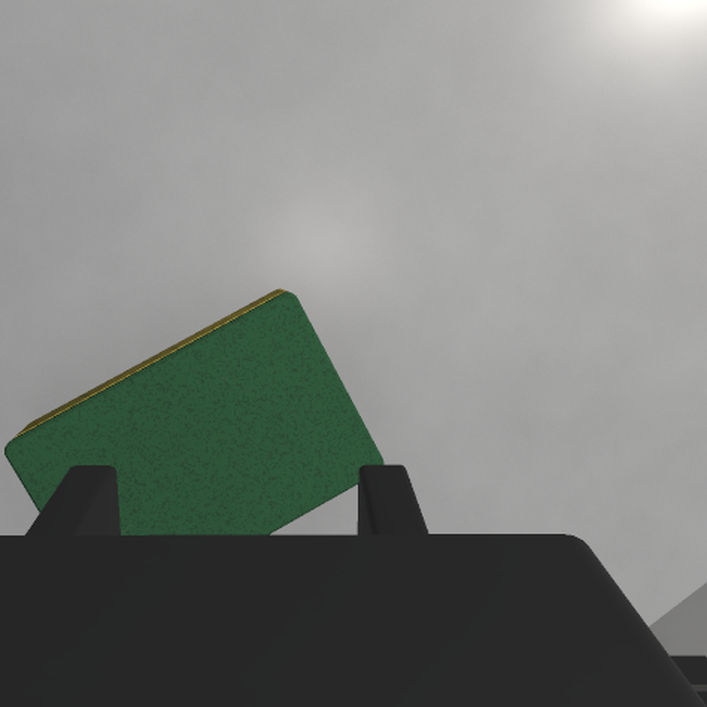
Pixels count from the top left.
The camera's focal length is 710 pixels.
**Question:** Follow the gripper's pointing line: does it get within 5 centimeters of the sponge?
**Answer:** yes

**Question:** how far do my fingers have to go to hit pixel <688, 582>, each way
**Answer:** right: 16.7 centimeters / down: 10.2 centimeters / forward: 12.8 centimeters

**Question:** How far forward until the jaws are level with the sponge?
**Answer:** approximately 8.9 centimeters

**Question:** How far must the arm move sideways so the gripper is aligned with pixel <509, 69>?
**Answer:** right: 8.9 centimeters

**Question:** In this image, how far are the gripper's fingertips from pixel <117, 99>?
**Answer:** approximately 16.3 centimeters

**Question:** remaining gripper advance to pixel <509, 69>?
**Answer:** approximately 15.1 centimeters

